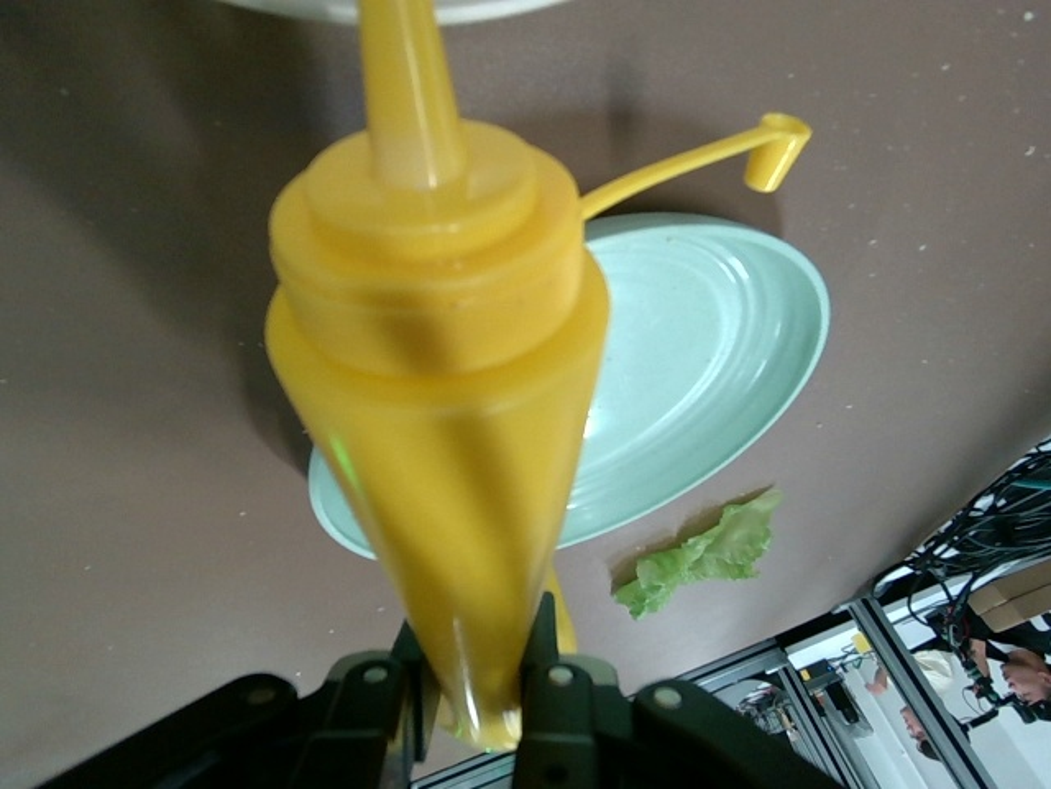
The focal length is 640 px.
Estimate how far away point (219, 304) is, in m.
0.172
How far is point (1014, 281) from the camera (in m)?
0.326
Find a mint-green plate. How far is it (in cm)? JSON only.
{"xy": [720, 304], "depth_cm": 23.9}
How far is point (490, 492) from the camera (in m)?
0.079
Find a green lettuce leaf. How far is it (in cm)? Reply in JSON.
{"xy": [728, 551], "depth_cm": 48.0}
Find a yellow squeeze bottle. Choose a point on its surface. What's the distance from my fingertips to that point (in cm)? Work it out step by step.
Where the fingertips would meet: at (487, 629), depth ≈ 16.4 cm
Yellow squeeze bottle: at (436, 321), depth ≈ 6.5 cm
Forward = object depth - fingertip depth = 6.5 - 16.4 = -9.9 cm
Right of the fingertips ≈ 0.1 cm
Down from the fingertips ≈ -6.7 cm
Distance = √(forward² + right² + down²) = √((-9.9)² + 0.1² + (-6.7)²) = 12.0 cm
